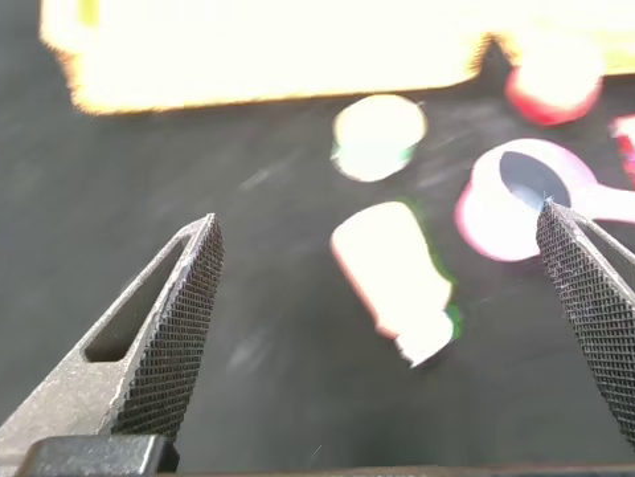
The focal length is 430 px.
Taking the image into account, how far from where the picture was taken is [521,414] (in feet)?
0.930

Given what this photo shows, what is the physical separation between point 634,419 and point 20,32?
551mm

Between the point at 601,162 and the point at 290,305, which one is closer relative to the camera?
the point at 290,305

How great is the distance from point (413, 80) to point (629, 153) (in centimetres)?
24.0

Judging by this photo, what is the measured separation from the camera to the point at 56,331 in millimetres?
288

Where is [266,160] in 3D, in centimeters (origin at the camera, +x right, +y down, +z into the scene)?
(-4.4, -6.8, 37.9)

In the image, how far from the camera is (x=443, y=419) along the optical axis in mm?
278

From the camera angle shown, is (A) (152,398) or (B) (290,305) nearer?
(A) (152,398)

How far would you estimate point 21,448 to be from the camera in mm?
65

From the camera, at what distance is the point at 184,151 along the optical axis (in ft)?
1.234

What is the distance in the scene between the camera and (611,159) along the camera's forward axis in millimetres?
419

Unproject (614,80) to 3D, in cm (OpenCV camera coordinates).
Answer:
(35.8, -19.1, 48.8)

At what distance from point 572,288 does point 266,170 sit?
300 mm

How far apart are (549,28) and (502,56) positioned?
0.192 ft

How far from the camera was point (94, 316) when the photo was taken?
0.965ft

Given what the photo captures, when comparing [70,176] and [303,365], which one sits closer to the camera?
[303,365]

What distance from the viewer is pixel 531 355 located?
30.5 cm
